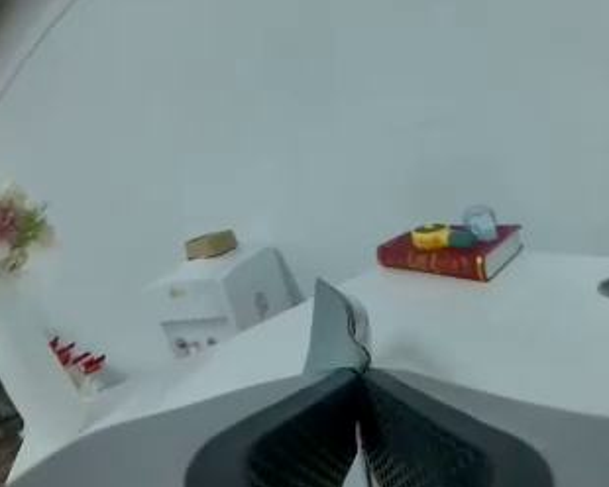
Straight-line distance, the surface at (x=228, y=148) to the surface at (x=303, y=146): 25.7 centimeters.
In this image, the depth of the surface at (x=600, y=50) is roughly 44.9 centimeters.
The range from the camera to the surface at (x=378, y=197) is 80.1 centimeters.
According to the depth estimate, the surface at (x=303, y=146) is 83.7 centimeters from the camera.
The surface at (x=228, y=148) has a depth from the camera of 92.8 centimeters.
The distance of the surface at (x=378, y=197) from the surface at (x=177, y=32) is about 89.5 centimeters.
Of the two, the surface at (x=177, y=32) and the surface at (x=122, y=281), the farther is the surface at (x=122, y=281).
